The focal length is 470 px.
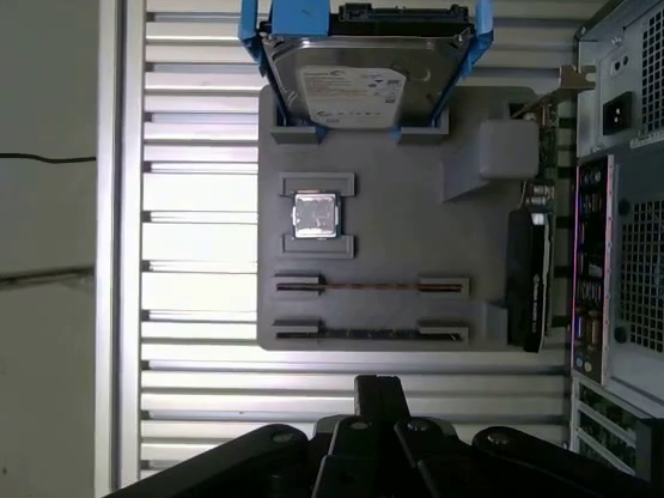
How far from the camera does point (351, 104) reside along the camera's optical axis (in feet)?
0.991

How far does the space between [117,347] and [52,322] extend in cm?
96.5

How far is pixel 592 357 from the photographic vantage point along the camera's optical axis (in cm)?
32.7

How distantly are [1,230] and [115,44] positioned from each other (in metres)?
1.048

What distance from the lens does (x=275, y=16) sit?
215mm

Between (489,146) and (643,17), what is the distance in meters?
0.179

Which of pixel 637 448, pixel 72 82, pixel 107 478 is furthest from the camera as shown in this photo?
pixel 72 82

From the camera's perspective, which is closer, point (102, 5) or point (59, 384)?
point (102, 5)

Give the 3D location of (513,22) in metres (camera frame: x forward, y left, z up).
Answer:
(0.368, -0.145, 0.180)

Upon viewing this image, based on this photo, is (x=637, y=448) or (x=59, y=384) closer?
(x=637, y=448)

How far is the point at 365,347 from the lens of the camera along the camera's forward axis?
0.368 meters

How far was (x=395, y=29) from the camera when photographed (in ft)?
0.716

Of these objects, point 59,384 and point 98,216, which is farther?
point 59,384

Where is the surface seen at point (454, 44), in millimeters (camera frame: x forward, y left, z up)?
(224, -59, 98)

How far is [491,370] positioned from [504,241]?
4.03 inches

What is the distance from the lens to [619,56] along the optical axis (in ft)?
1.072

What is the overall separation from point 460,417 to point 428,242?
0.140 m

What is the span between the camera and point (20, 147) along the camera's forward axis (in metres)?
1.192

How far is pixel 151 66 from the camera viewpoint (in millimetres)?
379

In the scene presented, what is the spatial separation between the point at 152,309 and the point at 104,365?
0.058 m

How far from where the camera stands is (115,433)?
382mm

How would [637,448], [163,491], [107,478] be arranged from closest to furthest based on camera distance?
[163,491], [637,448], [107,478]

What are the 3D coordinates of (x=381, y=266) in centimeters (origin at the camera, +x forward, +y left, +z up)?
(36.5, -3.8, -1.3)
